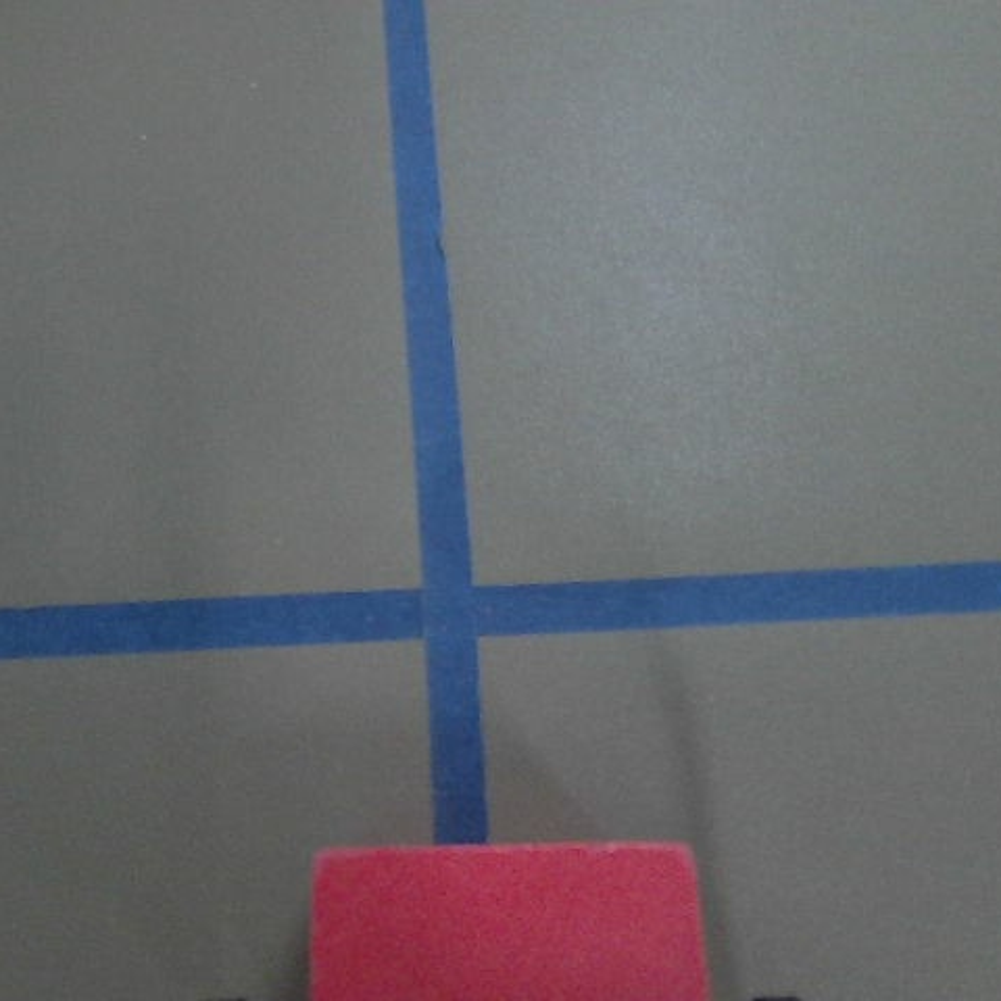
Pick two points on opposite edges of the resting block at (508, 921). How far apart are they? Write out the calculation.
Physical span ≈ 5.9 cm
Opposite edges: (313, 921), (701, 921)
Span in the image = 701 - 313 = 388 px
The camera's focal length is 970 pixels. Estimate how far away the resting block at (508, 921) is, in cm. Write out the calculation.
Distance from the camera = focal length · physical span / span in the image = 970 · 5.9 / 388 = 14.8 cm
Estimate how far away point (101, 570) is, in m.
0.191
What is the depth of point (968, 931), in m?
0.170
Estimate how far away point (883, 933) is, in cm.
17.0
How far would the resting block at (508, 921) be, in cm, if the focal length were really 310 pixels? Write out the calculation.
Distance from the camera = focal length · physical span / span in the image = 310 · 5.9 / 388 = 4.7 cm
